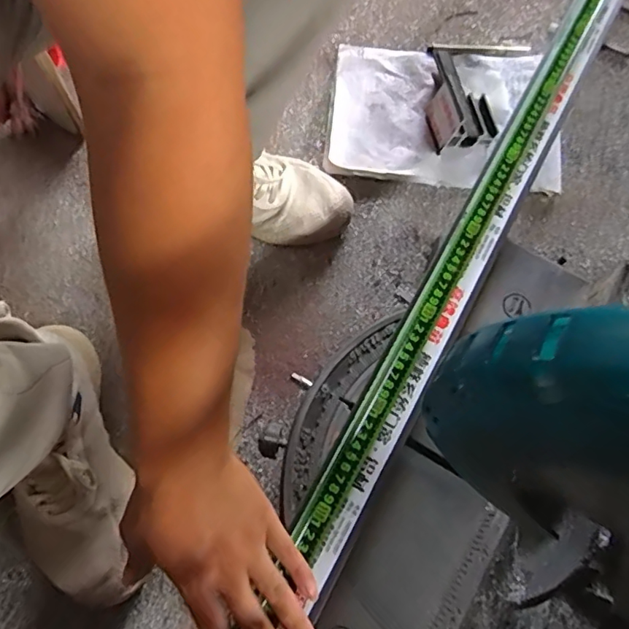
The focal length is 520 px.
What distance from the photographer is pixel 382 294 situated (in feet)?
1.98

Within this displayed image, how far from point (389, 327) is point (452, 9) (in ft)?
1.75

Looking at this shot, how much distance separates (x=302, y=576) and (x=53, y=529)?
0.793 ft

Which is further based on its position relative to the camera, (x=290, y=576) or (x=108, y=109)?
(x=290, y=576)

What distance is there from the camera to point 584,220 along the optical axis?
638 millimetres

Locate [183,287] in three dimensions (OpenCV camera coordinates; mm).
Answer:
(-68, -14, 267)

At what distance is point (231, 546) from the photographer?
364mm

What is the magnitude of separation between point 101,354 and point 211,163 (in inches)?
15.63

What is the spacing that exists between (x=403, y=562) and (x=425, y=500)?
0.05 metres

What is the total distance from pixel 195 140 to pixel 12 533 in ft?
1.55

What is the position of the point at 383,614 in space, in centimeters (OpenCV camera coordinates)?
(5.6, 24.4, 42.2)

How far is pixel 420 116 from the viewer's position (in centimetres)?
67.9

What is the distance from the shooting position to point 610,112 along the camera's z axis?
68.3cm

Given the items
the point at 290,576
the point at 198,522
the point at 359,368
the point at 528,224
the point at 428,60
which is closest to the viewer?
the point at 198,522

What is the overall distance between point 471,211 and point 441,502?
0.28 metres

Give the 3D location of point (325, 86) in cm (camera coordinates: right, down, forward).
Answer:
(1.5, -30.7, 69.5)

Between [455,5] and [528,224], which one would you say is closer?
[528,224]

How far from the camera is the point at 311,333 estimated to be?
1.915 feet

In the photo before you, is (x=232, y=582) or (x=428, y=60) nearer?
(x=232, y=582)

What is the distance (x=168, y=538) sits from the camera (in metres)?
0.34

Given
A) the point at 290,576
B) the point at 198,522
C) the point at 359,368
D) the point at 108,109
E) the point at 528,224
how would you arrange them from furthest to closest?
the point at 528,224 → the point at 359,368 → the point at 290,576 → the point at 198,522 → the point at 108,109

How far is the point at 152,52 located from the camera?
209 mm

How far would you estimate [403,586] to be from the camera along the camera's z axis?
0.43 m
